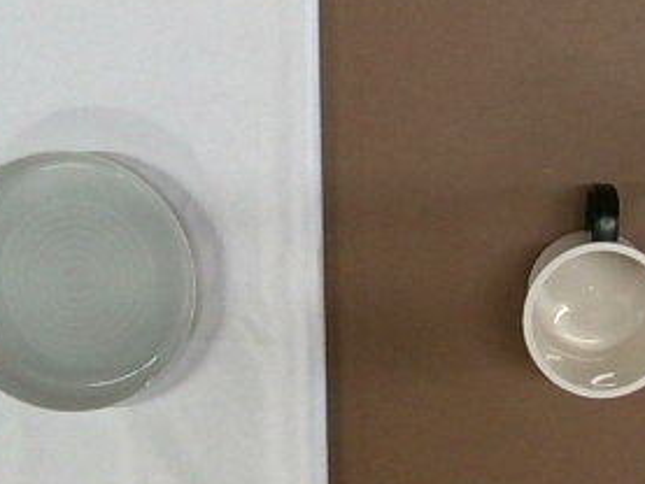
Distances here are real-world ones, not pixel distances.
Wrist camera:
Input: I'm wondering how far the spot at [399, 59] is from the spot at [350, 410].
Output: 9.8 inches
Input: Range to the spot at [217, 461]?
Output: 26.9 inches
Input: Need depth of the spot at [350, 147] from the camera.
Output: 24.5 inches
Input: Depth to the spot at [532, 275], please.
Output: 23.2 inches
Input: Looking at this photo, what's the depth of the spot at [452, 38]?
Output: 23.4 inches
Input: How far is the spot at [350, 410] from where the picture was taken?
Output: 25.8 inches
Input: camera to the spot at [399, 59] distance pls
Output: 23.8 inches
